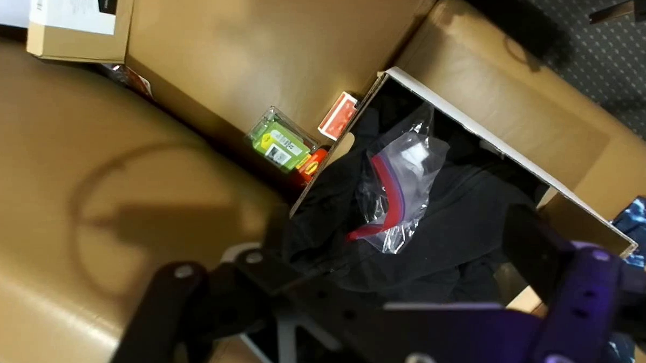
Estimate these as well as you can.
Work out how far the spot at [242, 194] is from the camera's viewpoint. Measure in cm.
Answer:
about 71.0 centimeters
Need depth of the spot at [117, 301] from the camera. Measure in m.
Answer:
about 0.451 meters
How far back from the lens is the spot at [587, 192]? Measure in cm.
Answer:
about 77.2 centimeters
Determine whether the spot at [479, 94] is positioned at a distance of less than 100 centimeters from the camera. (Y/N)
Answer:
Y
